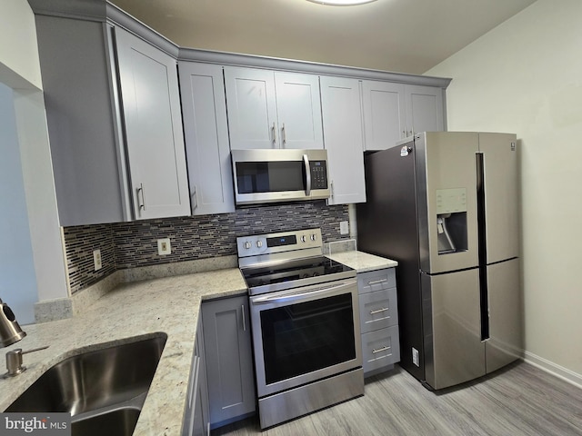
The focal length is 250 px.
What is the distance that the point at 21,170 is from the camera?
1.19 m

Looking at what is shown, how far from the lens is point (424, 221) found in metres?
1.65

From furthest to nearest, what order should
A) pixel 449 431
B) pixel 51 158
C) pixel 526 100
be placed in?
pixel 526 100 → pixel 449 431 → pixel 51 158

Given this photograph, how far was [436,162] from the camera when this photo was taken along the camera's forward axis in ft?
5.27

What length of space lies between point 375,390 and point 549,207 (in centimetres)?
179

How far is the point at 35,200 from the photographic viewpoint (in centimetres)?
120

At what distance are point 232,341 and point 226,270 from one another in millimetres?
580

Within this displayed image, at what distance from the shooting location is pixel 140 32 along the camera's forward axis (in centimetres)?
136

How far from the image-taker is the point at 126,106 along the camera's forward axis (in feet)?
4.28

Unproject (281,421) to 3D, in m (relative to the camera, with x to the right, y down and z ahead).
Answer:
(-0.06, 1.27, 1.56)

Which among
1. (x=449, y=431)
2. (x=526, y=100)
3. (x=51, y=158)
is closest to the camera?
(x=51, y=158)

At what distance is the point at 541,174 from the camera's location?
180 centimetres

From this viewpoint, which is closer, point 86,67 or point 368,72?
point 86,67

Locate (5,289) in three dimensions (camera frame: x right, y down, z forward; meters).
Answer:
(-1.35, 0.34, 1.18)

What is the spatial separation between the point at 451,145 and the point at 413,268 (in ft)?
2.83

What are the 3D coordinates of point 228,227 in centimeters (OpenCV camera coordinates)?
(-50, 8, 202)

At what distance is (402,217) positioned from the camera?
1.83m

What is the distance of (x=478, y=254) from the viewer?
176 centimetres

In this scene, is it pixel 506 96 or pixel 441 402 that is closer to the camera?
pixel 441 402

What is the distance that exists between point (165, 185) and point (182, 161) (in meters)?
0.20

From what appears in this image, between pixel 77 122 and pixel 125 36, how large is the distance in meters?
0.51

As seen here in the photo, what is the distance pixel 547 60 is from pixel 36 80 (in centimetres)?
298
